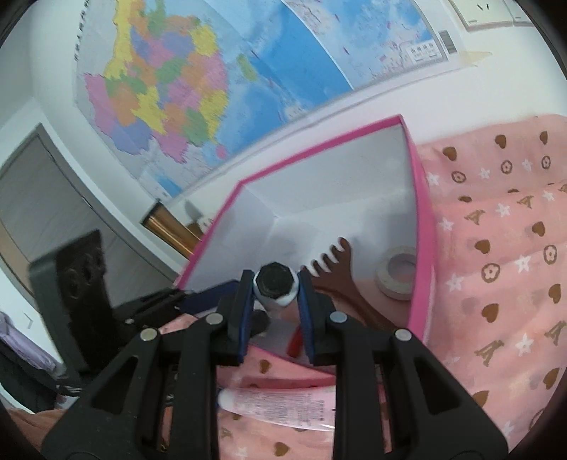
If something moved straight from the lens to each object at the same pace, which trip, to the black cap at column 274, row 280 or the brown comb, would be slower?
the brown comb

Poking the tape roll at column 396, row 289 so it moves toward the image's vertical centre line: left or right side?
right

If a laser pointer held at the tape roll put its dot on the black cap at column 274, row 280, in which direction across the image was it shining, left or right?
left

A shout from the camera bounces off each object. Which of the black cap at column 274, row 280 or the brown comb sends its echo back quicker?
the black cap

